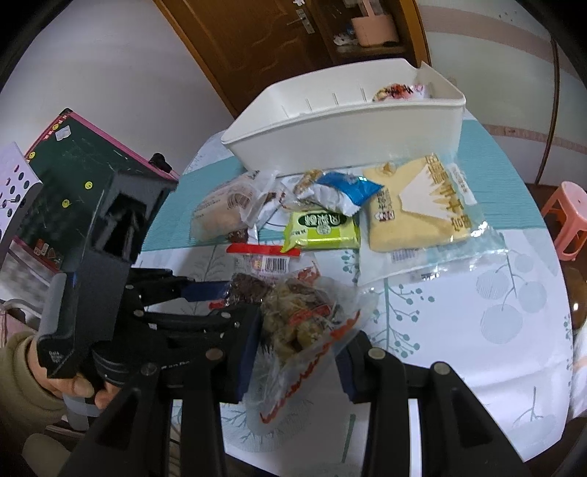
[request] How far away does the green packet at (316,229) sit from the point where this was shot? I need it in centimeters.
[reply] About 20.9 cm
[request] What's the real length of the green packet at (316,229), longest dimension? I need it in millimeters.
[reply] About 73 mm
